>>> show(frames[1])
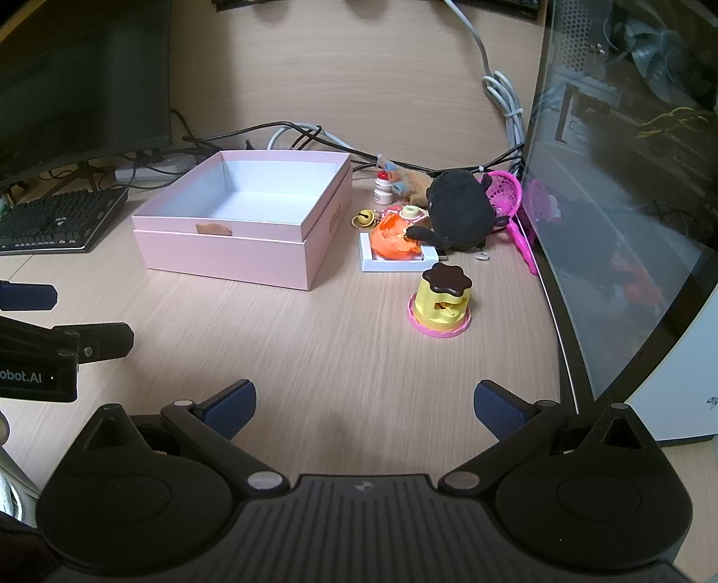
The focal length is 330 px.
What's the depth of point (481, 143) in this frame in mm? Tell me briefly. 443 mm from the camera.
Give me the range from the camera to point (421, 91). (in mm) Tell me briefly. Estimated at 411 mm.
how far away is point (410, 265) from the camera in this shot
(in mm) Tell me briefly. It's 323 mm away.
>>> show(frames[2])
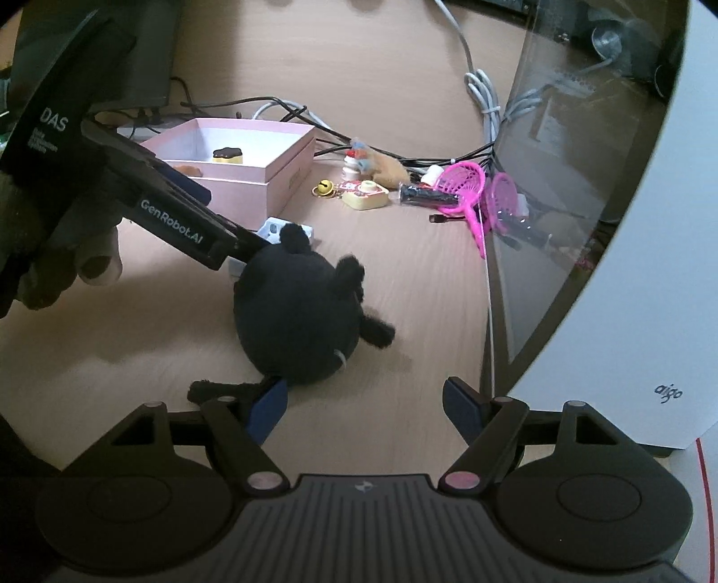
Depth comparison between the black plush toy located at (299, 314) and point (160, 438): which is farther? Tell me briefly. Farther: the black plush toy located at (299, 314)
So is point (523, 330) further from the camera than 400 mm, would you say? Nope.
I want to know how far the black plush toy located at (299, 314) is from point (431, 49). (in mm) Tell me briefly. Straight line: 456 mm.
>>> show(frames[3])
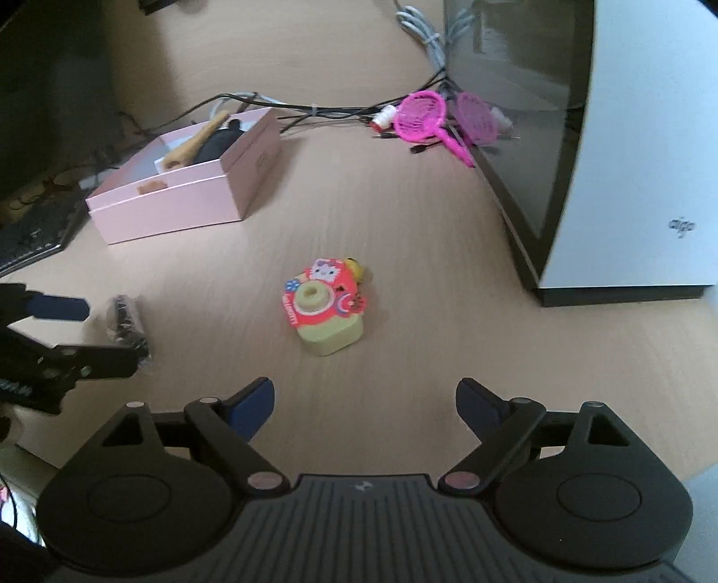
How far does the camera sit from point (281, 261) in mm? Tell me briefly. About 259 mm.
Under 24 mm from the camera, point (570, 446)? Nope.
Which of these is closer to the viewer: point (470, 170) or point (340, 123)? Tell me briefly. Point (470, 170) is closer to the camera.
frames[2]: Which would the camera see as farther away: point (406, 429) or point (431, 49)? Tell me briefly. I'd go with point (431, 49).
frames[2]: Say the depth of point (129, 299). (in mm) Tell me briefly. That's 220 mm.
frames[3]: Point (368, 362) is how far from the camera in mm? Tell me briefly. About 190 mm.
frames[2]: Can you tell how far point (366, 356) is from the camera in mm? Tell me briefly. The camera is 226 mm from point (366, 356).
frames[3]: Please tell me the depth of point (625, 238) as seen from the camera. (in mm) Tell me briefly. 144 mm.
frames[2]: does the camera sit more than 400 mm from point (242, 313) Nope.
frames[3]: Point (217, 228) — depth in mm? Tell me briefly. Around 304 mm.
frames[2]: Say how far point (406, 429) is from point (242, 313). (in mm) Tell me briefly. Just about 116 mm.
